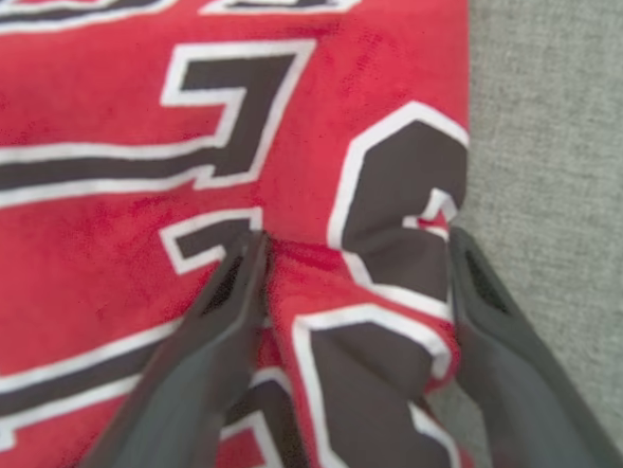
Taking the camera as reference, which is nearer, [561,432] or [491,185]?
[561,432]

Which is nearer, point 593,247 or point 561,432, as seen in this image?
point 561,432

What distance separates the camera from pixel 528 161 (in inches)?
4.01

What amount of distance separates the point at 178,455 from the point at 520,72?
0.094m

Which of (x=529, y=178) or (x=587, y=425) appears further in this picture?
(x=529, y=178)

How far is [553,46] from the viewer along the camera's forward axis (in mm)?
106

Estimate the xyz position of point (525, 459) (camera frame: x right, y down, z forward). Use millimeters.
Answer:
(27, 28, 66)

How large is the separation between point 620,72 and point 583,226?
34mm

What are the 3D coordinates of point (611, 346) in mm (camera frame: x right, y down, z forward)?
(54, 20, 94)

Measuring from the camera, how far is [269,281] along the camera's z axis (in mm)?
93

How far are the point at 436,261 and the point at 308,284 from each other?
0.89 inches

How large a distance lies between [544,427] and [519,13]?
8.5cm

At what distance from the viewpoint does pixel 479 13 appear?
0.360 ft

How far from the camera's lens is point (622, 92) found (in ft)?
0.334

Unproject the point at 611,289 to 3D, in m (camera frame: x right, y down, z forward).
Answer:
(0.055, 0.010, 0.095)

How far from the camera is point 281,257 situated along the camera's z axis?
96 millimetres

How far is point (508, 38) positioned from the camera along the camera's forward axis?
0.353 ft

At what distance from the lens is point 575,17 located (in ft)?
0.350

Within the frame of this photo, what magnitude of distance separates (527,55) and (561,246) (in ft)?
0.134

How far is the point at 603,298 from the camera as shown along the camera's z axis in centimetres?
9.5

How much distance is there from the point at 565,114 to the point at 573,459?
6.8 centimetres
